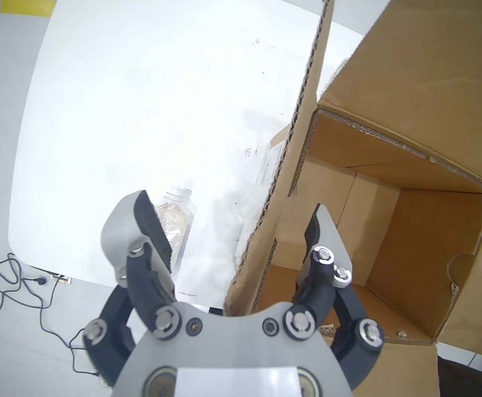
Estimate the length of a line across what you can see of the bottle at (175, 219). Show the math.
True size ≈ 13.9 cm
Edges: (171, 187), (181, 260)
Size in the image = √((181 − 171)² + (260 − 187)²) = 74 px
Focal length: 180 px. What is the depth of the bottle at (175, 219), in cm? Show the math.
Distance = focal length × true size ÷ size in the image = 180 × 13.9 ÷ 74 = 33.8 cm
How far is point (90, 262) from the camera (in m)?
0.32
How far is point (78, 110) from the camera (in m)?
0.29
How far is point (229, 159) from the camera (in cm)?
32.4
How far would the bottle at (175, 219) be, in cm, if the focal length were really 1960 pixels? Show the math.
Distance = focal length × true size ÷ size in the image = 1960 × 13.9 ÷ 74 = 368.2 cm
